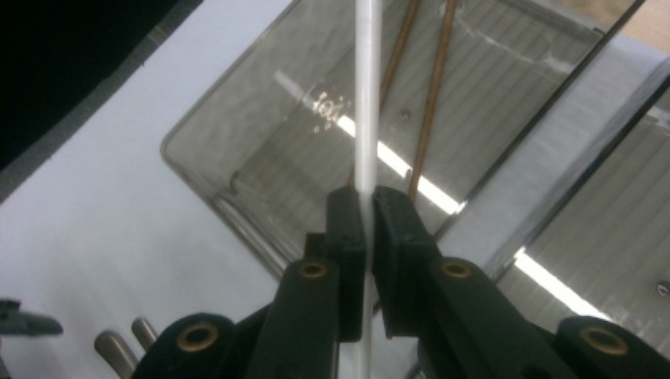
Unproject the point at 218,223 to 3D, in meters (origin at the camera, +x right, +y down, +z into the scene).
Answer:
(-0.089, 0.025, 0.265)

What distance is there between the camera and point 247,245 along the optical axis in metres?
0.256

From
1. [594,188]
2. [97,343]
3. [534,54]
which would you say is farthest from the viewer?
[97,343]

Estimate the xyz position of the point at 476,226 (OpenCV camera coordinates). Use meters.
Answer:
(0.092, 0.023, 0.221)

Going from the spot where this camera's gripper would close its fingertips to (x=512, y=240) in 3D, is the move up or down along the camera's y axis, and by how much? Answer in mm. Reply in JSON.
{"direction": "down", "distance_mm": 23}

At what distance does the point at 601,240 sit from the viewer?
20.2 cm

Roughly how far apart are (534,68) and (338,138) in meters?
0.145

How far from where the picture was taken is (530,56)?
0.788ft

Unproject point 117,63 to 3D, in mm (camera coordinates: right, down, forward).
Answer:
(-708, -417, 1116)

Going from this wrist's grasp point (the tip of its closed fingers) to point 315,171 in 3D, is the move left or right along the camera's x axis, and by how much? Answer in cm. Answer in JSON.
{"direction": "left", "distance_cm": 2.3}

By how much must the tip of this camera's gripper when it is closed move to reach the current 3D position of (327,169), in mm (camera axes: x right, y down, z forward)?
(-13, -24, 141)

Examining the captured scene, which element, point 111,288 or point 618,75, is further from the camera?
point 111,288

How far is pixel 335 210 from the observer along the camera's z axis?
8.2cm

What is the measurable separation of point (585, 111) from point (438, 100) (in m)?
0.094

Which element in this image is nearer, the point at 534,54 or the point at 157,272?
the point at 534,54

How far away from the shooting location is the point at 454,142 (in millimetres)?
237

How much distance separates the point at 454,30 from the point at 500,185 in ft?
0.407

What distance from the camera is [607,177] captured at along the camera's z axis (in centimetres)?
21.0

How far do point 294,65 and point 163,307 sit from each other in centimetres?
20.4

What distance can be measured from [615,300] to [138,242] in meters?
0.331

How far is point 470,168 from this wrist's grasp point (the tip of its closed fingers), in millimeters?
146

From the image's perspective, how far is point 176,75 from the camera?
0.315 meters

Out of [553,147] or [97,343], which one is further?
[97,343]

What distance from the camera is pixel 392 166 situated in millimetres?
243

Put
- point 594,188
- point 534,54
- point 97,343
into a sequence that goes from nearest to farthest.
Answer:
1. point 594,188
2. point 534,54
3. point 97,343

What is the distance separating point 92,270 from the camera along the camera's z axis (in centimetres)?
28.0

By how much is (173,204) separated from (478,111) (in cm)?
24.5
